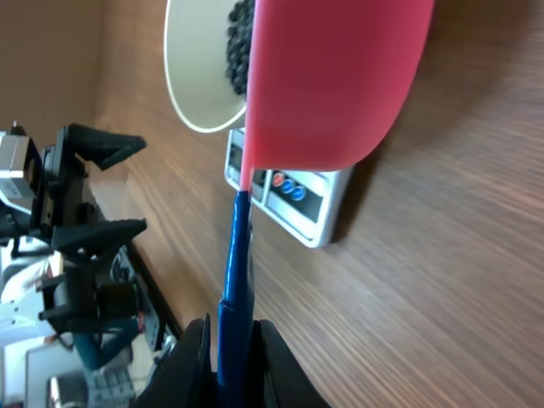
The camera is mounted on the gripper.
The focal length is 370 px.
### Along the viewing direction, how far away is the surface at (515,160)?
207 millimetres

### For this image, is the camera closer to the surface at (207,19) or not, when compared with the surface at (45,79)?
yes

### Give me the range from the camera to the surface at (86,247).
328 millimetres

### How much distance separates the camera from the surface at (506,186)?
211 millimetres

### Check whether the surface at (329,202) lies at a greater depth than the surface at (164,125).
no

